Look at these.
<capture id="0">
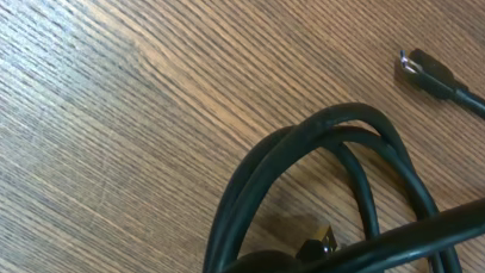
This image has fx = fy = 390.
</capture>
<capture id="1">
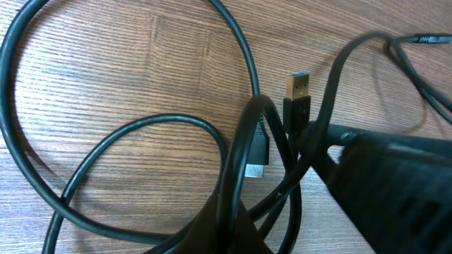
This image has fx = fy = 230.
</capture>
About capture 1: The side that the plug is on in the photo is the right.
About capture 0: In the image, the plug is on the right.
